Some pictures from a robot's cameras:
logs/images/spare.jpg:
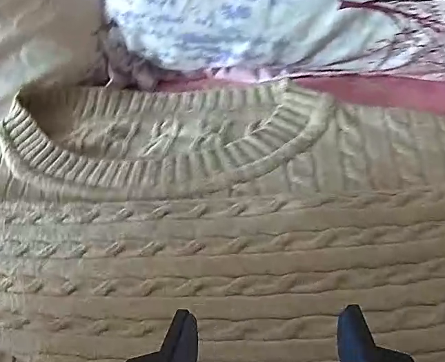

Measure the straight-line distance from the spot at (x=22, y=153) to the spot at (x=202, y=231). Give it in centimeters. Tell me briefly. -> Straight line: 14.9 cm.
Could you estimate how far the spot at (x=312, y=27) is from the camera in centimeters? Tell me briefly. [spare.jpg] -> 23.2 cm.
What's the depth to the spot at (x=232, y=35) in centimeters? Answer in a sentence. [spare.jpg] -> It's 24.7 cm away.
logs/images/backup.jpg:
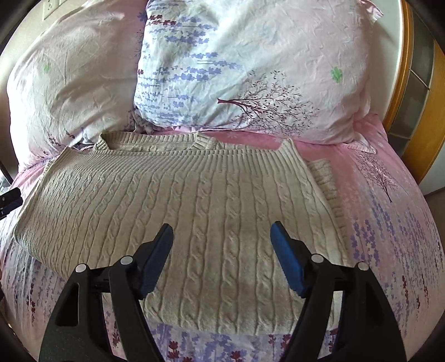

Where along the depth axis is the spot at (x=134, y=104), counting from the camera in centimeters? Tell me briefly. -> 24.9 cm or so.
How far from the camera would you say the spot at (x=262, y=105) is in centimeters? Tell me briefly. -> Around 21.7 cm.
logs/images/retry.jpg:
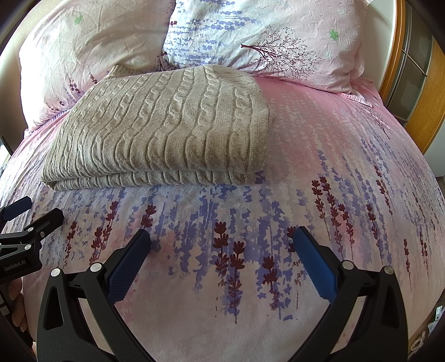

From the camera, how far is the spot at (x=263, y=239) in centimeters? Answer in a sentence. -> I'd say 11.3 cm.
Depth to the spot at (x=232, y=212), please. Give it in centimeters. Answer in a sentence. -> It's 12.7 cm away.
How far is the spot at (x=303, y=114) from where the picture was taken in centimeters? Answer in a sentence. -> The spot at (x=303, y=114) sits about 21.2 cm away.
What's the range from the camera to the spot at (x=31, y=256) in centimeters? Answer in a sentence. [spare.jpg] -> I'd estimate 20.7 cm.
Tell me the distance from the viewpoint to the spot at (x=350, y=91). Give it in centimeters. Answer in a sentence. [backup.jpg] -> It's roughly 18.1 cm from the lens.
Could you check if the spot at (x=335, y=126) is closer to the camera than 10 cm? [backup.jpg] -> nope
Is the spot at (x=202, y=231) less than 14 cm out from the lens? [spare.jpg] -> nope
